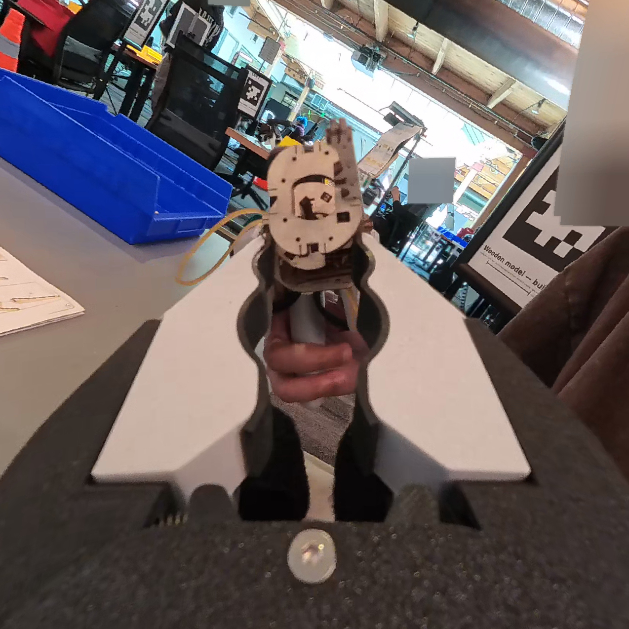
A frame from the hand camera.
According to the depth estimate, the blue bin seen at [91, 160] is 0.485 m from the camera.
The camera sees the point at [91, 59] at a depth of 2.470 m.
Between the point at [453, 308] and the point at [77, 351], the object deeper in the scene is the point at [77, 351].
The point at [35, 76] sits 2.282 m from the camera.
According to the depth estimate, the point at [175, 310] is 0.098 m from the camera.
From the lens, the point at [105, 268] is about 0.439 m away.
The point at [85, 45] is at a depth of 2.350 m.
